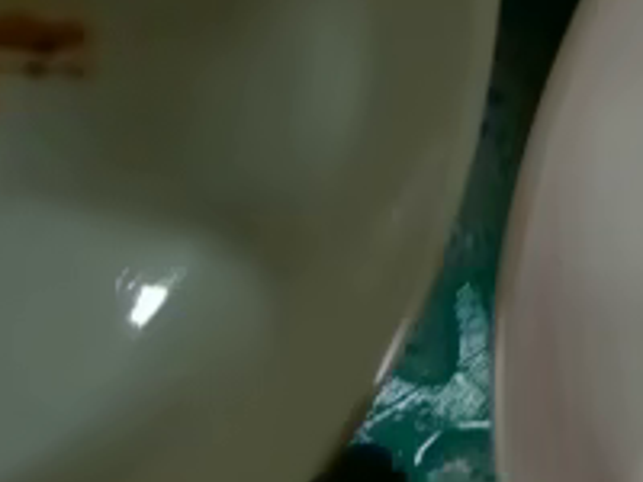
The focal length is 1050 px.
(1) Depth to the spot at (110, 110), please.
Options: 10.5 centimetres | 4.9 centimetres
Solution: 10.5 centimetres
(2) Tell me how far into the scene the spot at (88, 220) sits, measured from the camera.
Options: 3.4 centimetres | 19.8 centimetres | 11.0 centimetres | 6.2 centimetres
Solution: 11.0 centimetres
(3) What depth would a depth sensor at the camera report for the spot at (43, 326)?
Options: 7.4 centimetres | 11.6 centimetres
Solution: 11.6 centimetres
